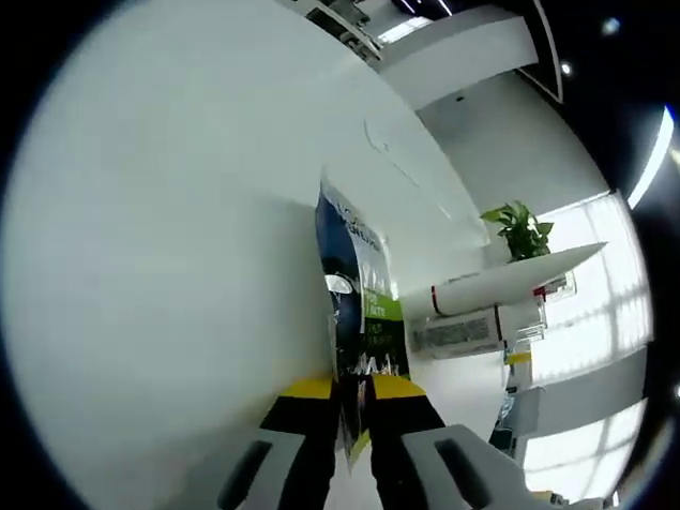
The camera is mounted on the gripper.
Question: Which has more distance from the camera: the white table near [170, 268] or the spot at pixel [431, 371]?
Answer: The spot at pixel [431, 371]

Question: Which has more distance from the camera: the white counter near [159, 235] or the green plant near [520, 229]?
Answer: The green plant

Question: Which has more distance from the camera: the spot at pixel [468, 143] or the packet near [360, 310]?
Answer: The spot at pixel [468, 143]

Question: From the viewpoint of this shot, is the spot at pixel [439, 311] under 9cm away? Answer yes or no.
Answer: No

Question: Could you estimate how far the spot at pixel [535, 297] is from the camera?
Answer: 12.2cm

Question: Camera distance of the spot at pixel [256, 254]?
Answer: 11.2cm

